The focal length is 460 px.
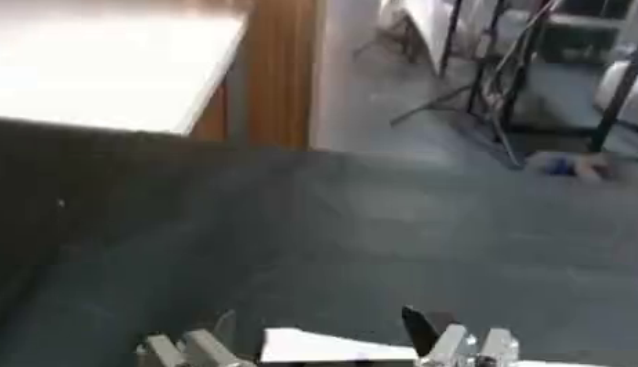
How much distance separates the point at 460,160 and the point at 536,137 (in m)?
0.540

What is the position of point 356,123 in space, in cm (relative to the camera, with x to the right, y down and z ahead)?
(19.7, -31.3, 243.6)

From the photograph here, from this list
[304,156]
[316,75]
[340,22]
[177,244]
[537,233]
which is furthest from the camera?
[340,22]

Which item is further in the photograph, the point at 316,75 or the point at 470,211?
the point at 316,75

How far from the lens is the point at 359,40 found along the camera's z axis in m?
3.625

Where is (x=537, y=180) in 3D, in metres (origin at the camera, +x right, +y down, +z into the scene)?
(0.190, -0.002, 0.405)

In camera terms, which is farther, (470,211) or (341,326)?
(470,211)

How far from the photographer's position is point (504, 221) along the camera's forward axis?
0.351 metres

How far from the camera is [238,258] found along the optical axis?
0.950 feet

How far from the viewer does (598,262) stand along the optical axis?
1.054 ft

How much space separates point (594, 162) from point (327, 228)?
230.1 cm

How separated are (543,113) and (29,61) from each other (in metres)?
2.704

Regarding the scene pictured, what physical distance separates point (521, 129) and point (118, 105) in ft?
7.799

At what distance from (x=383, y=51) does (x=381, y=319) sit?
3.377m

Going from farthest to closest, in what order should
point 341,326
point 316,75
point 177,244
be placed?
point 316,75 → point 177,244 → point 341,326

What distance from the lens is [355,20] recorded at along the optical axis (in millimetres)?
4099

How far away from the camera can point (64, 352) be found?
22.0 centimetres

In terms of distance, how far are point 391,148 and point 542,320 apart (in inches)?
78.03

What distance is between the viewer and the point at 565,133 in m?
2.478

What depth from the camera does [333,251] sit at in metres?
0.304

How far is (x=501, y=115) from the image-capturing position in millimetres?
2322

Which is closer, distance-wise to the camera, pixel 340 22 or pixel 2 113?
pixel 2 113

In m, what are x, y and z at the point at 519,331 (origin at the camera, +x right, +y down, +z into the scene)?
(0.116, 0.086, 0.264)
